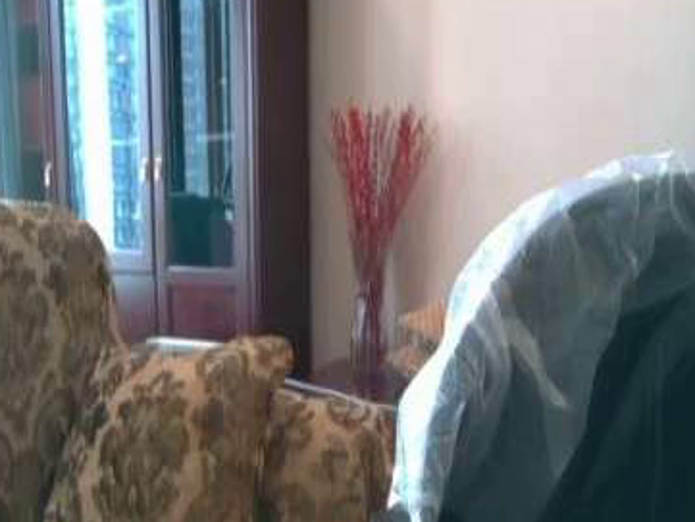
Depth comparison of the point at [543, 405] and the point at [206, 445]: the farther is the point at [206, 445].
Measured from the camera, the point at [257, 139] is 229 cm away.
The camera is separated from the point at [493, 83] by 230 cm.
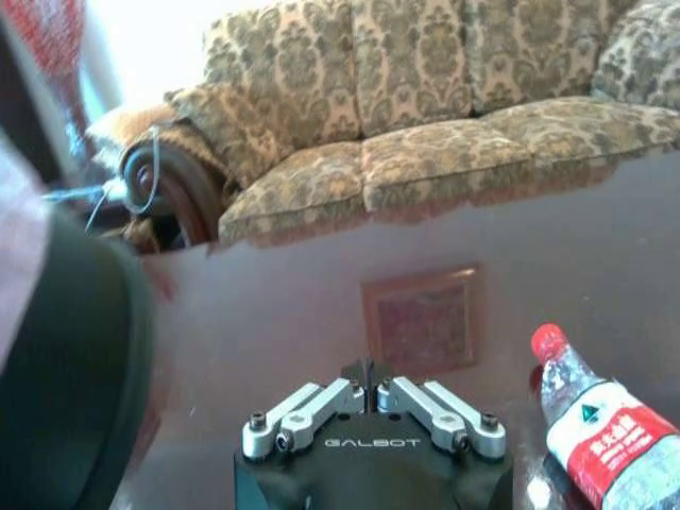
Depth comparison of the point at [340, 286] and the point at [509, 368]: the farther is the point at [340, 286].
Measured from the camera, the point at [472, 315] is 48 cm away.
The camera is separated from the point at [658, 214] by 58 cm.
